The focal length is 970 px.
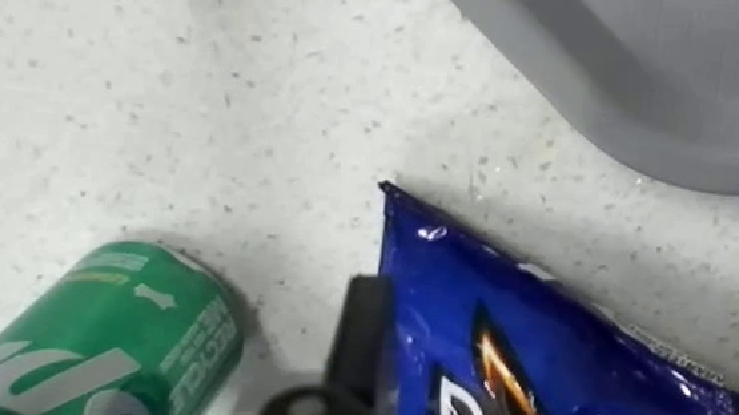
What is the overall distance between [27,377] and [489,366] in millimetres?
108

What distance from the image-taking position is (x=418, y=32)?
0.254 meters

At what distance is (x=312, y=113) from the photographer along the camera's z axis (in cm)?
27.2

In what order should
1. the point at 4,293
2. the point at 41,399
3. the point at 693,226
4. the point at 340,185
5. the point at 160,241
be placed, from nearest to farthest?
1. the point at 41,399
2. the point at 693,226
3. the point at 340,185
4. the point at 160,241
5. the point at 4,293

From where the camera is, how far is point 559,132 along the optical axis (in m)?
0.255

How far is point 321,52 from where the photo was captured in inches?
10.39

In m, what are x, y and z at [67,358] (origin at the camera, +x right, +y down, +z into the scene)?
(-0.072, 0.036, 0.243)

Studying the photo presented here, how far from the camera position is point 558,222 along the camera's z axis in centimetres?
26.6

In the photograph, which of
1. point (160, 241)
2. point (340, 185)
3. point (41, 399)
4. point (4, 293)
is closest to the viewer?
point (41, 399)

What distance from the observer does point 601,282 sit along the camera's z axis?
0.885ft

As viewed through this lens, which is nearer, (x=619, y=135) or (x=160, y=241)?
(x=619, y=135)

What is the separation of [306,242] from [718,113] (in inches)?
4.84

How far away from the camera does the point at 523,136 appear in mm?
258

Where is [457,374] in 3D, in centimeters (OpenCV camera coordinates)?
(2.3, 4.3, 24.9)

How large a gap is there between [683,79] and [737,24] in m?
0.019

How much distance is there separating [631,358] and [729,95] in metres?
0.071

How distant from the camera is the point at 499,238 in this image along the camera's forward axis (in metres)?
0.273

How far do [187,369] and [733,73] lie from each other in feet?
0.531

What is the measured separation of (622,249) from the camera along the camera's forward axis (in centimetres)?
26.4

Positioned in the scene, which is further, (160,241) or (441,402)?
(160,241)

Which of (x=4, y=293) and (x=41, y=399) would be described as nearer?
(x=41, y=399)

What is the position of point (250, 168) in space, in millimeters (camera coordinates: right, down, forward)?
(-33, -11, 284)
